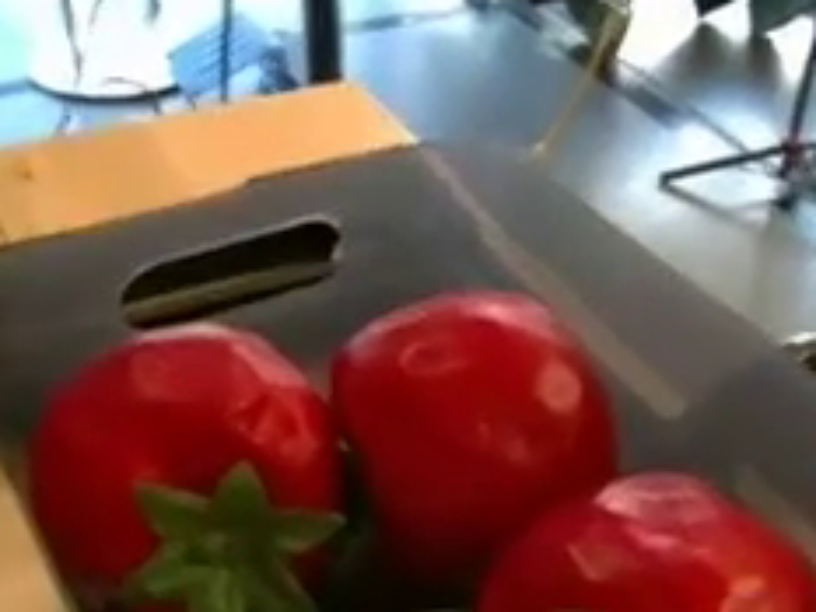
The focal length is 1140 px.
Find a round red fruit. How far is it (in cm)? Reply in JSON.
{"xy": [180, 442], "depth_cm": 22.8}
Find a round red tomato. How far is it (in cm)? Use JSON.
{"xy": [467, 393], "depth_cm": 23.4}
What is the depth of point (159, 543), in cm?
22.6
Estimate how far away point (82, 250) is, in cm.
27.1
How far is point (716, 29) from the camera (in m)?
2.846
